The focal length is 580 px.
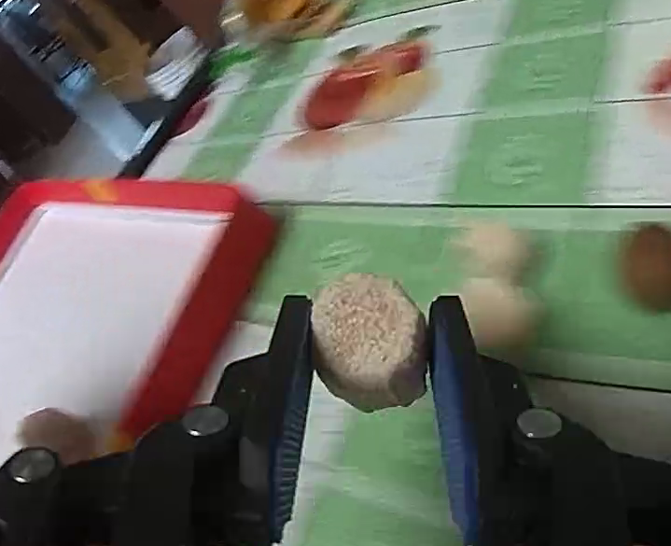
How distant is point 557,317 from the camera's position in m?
0.16

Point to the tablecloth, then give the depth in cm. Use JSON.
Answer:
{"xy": [653, 153], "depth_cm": 16.8}

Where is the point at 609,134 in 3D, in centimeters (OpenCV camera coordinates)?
(9.7, -4.6, 18.3)

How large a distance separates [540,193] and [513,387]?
0.370 ft

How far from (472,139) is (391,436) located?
12.2 cm

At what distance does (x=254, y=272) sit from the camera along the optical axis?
9.80 inches

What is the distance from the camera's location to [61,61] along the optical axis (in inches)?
150.07

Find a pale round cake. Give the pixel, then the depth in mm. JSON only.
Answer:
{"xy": [370, 350], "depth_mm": 110}

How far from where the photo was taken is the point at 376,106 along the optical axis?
27.2 centimetres

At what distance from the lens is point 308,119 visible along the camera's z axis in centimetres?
30.2

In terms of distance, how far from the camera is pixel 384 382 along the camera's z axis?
0.357 ft

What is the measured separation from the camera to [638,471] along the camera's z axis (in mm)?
76

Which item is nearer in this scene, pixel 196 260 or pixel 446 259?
pixel 446 259

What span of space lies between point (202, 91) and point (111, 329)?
8.26 inches

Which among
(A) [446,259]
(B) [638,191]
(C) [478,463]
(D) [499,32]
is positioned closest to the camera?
(C) [478,463]

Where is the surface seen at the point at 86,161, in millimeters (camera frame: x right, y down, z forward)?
(-1322, -542, 2798)

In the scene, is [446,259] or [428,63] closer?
[446,259]

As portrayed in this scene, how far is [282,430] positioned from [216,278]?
15.3 cm

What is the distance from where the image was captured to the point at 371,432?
6.93 inches
